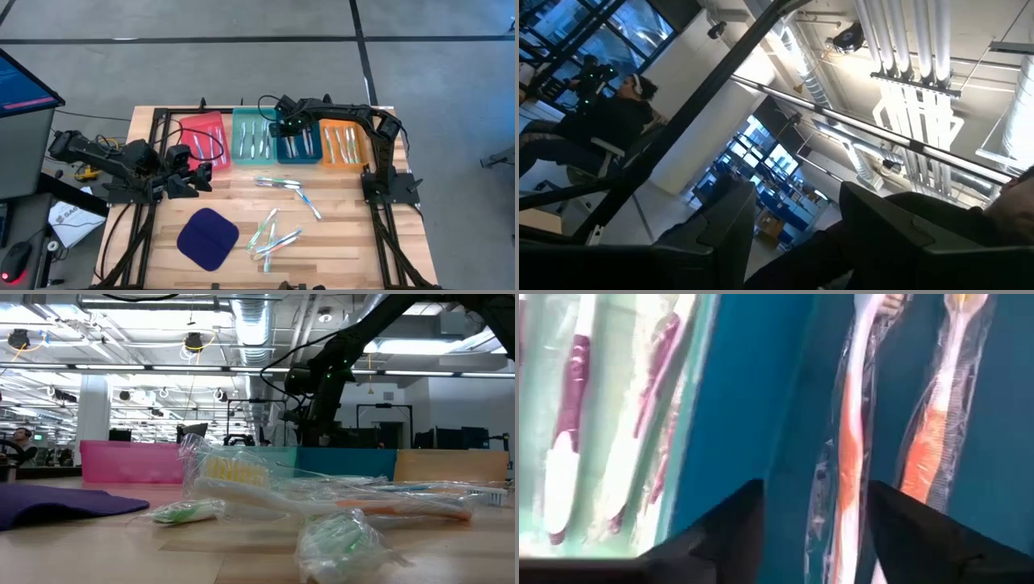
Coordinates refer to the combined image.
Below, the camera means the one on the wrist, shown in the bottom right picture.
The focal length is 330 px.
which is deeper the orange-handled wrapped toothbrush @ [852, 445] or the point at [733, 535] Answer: Measured from the camera, the farther of the orange-handled wrapped toothbrush @ [852, 445] and the point at [733, 535] is the orange-handled wrapped toothbrush @ [852, 445].
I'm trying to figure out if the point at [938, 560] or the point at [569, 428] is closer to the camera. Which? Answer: Out of the point at [938, 560] and the point at [569, 428], closest to the camera is the point at [938, 560].
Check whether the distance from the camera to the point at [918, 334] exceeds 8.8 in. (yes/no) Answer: no
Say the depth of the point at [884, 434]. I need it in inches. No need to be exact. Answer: The distance from the camera to the point at [884, 434] is 5 in.
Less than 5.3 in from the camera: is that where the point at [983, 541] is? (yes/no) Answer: yes
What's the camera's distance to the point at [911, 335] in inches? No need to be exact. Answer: Seen from the camera, the point at [911, 335] lies at a depth of 5 in.
